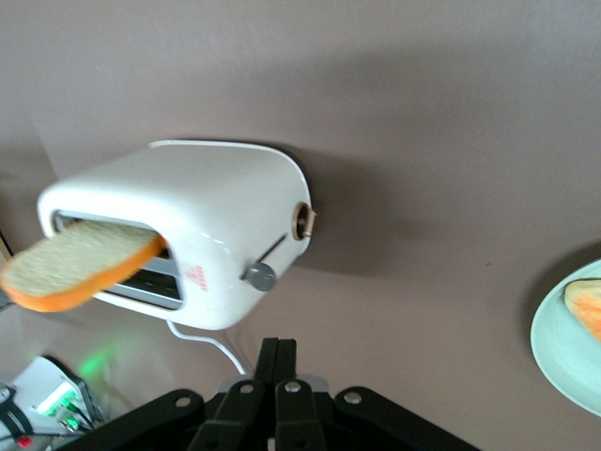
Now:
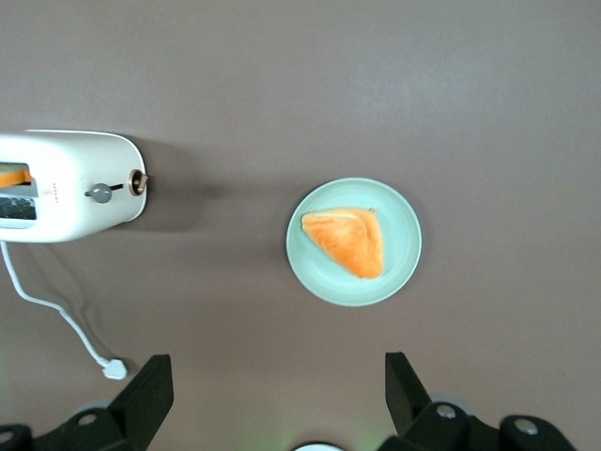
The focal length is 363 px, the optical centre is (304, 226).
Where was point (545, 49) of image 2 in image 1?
out of view
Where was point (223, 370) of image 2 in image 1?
hidden
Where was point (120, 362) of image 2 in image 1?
hidden
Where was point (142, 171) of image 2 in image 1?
[307, 203]
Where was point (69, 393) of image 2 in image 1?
hidden
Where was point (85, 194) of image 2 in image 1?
[240, 277]
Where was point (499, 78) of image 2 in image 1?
out of view
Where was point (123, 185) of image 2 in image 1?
[285, 235]
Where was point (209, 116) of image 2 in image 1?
[414, 114]
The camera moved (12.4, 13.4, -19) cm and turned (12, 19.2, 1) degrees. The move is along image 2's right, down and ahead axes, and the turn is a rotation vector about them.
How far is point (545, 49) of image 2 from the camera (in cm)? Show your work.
Same point in image 1: out of view, so can't triangulate
Depth by eye ~ 47.2 cm
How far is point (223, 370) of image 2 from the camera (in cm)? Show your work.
Same point in image 1: hidden, so can't triangulate
Depth by eye ~ 64.3 cm
